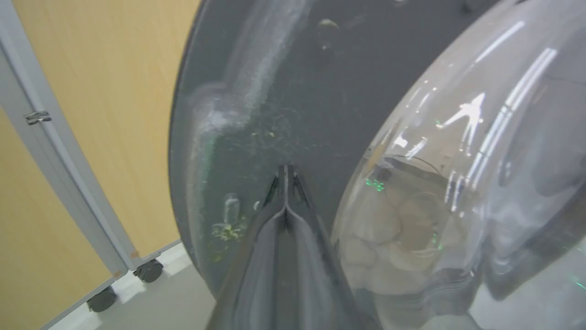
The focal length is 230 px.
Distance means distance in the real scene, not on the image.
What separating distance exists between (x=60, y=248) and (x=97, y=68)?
0.337 m

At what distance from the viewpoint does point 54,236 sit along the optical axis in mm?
384

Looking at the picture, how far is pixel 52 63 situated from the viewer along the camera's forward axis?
312 millimetres

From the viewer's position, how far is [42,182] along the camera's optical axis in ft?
1.132

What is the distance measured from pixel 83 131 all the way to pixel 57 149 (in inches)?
1.73

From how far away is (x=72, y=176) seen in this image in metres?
0.361

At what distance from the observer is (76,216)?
1.275 ft

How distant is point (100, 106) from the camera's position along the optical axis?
36.6 cm

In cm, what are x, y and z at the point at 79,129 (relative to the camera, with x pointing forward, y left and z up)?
(35.1, 34.0, 5.0)

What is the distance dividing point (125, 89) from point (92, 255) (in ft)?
1.123

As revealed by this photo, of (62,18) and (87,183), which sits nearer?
(62,18)

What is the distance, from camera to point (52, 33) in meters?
0.311

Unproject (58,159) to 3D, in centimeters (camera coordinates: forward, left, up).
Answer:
(34.1, 36.7, 0.1)

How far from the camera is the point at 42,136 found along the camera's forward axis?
32.1 centimetres

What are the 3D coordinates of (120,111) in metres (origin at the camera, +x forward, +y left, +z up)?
(0.395, 0.304, 0.088)

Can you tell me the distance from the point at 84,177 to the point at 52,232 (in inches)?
4.76

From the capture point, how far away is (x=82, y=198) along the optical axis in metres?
0.386

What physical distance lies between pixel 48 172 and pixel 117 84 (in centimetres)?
17.9

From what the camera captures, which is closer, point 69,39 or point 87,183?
point 69,39

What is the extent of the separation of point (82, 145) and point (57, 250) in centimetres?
21.3
